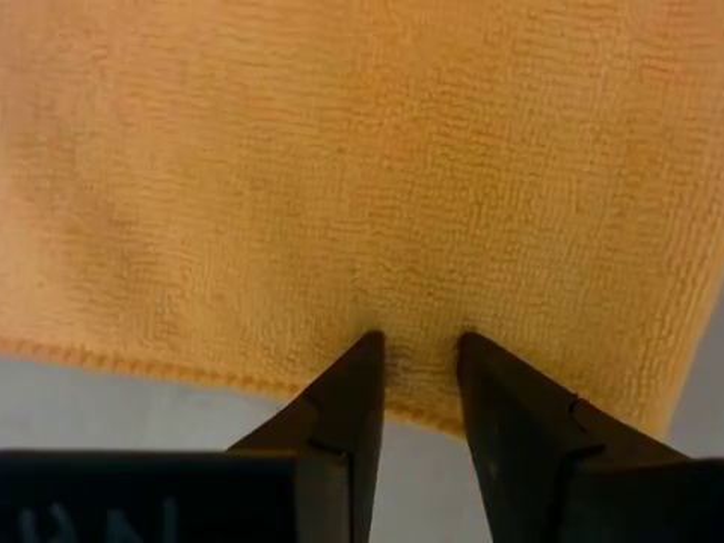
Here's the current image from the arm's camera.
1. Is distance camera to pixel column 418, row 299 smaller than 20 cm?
Yes.
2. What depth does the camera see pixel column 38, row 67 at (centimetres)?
10.6
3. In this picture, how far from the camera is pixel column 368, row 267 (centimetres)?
10.8
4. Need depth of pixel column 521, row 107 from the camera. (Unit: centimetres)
10.0
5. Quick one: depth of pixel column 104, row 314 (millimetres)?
113
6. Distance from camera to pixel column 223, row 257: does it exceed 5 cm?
Yes.
